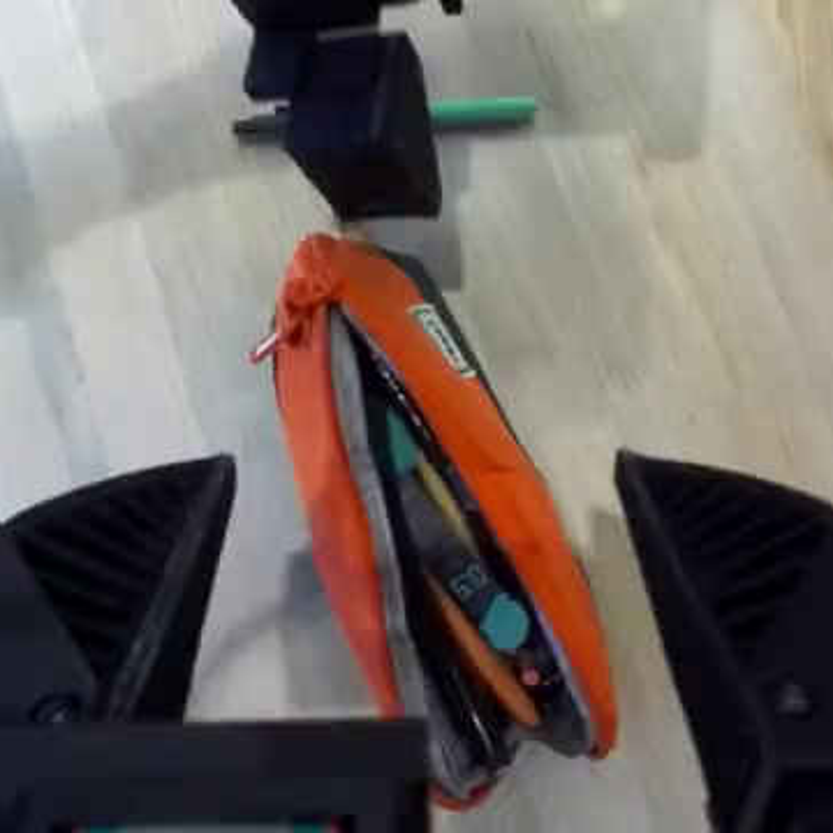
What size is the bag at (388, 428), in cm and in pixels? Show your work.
Real size ≈ 21.3 cm
Edges: (308, 237), (519, 738)
Size in the image = √((519 − 308)² + (738 − 237)²) = 544 px
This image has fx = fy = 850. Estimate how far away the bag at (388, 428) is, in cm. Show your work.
Depth = focal length × real size ÷ size in the image = 850 × 21.3 ÷ 544 = 33.3 cm
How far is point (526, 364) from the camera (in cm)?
39.2
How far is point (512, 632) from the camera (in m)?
0.342
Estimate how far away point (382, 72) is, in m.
0.268
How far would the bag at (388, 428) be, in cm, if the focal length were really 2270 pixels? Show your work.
Depth = focal length × real size ÷ size in the image = 2270 × 21.3 ÷ 544 = 88.9 cm
